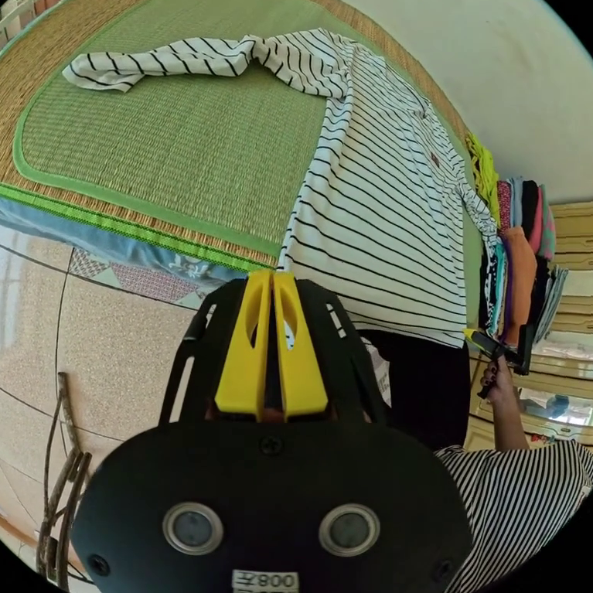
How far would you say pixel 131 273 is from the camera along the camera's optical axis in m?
0.63

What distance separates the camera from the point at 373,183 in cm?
35.0

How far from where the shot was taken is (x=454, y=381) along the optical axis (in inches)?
20.58

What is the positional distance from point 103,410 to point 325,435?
108.6 cm

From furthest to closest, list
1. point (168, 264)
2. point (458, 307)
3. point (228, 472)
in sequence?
point (458, 307)
point (168, 264)
point (228, 472)

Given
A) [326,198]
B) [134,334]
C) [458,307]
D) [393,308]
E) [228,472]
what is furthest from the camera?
[134,334]

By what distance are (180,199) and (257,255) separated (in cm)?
10.9

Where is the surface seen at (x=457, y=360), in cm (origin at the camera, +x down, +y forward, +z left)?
(20.1, 55.9, -49.8)

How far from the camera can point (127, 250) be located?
0.21 m

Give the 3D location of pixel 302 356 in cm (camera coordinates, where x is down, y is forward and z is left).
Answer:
(2.2, 7.9, -0.2)

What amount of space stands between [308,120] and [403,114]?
1.136ft

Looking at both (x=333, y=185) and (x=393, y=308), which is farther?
(x=393, y=308)

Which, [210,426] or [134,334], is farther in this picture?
[134,334]

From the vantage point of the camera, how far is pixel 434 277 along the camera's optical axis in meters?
0.46

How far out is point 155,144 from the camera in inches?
7.04

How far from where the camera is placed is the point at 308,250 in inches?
10.78

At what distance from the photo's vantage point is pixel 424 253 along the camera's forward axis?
432 millimetres

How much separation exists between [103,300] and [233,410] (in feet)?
2.86

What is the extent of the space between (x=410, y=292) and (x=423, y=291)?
0.183ft

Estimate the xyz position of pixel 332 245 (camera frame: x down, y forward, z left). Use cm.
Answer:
(-7.1, 29.9, -5.2)

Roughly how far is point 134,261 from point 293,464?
0.986ft

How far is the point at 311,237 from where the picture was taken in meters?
0.28

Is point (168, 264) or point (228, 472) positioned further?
point (168, 264)
